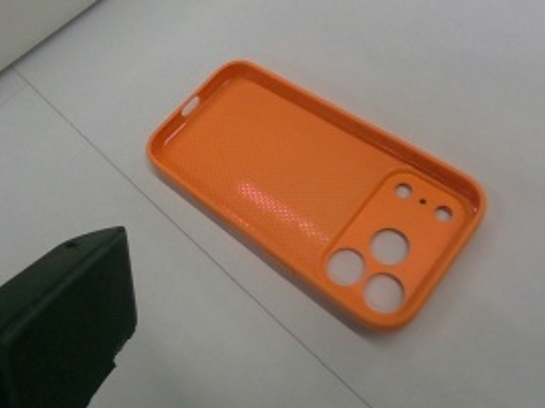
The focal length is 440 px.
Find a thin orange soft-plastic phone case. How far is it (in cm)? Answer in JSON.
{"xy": [358, 211], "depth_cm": 19.8}
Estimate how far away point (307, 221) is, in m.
0.200
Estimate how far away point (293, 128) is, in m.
0.222
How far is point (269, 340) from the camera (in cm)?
18.1
